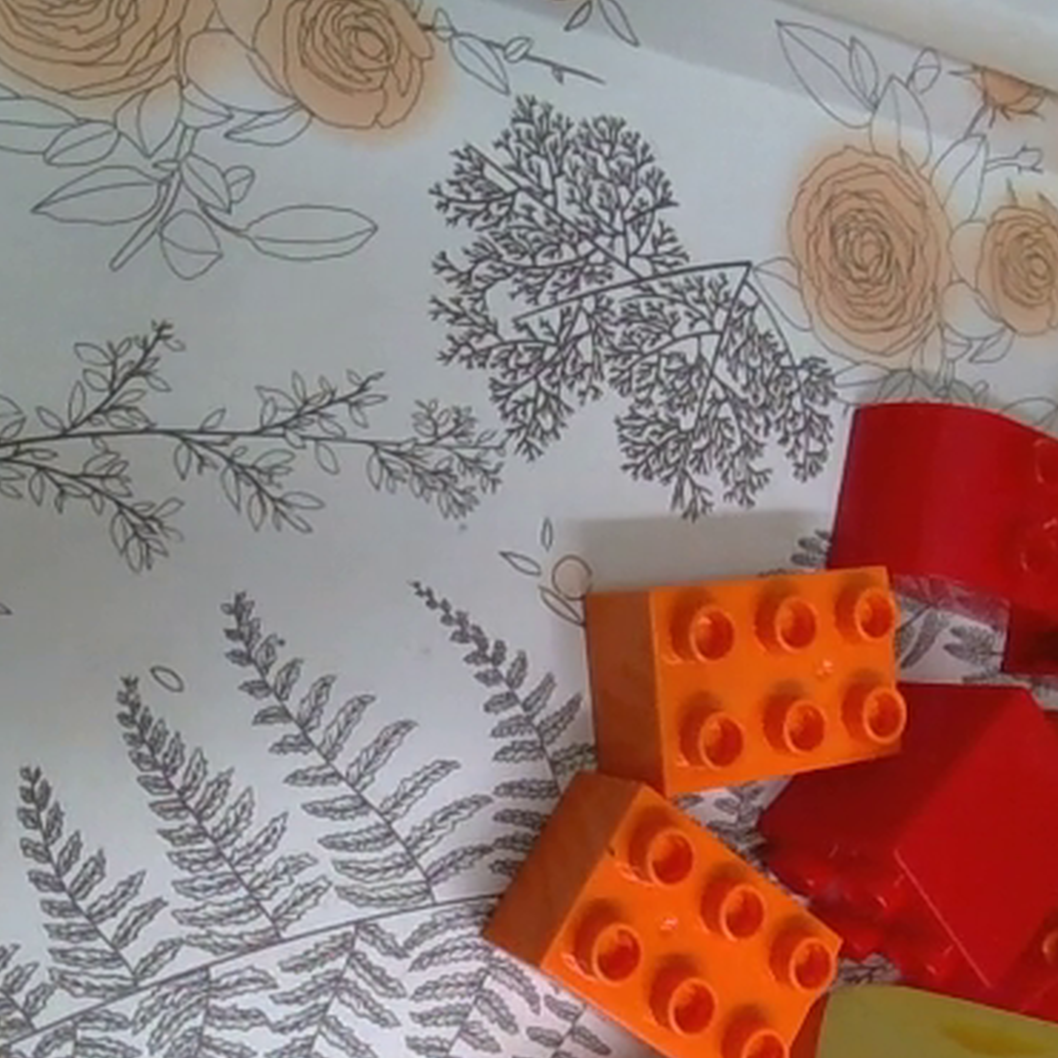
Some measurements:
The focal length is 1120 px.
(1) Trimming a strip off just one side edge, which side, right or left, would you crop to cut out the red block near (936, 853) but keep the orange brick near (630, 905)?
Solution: right
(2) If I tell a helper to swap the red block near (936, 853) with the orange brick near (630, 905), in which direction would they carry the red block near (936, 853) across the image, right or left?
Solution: left
